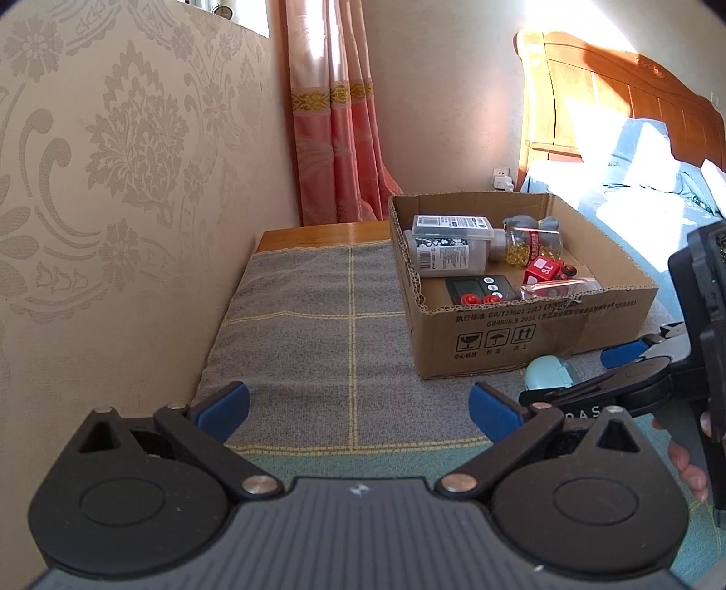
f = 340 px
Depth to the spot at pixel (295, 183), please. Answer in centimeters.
89.5 centimeters from the camera.

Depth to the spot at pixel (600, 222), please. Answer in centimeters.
81.9 centimeters from the camera.

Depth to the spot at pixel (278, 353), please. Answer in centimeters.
30.7 centimeters from the camera.

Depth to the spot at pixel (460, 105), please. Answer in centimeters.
124.3 centimeters from the camera.

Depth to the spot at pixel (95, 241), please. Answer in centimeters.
16.3 centimeters from the camera.

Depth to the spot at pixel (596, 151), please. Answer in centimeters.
104.1 centimeters from the camera.

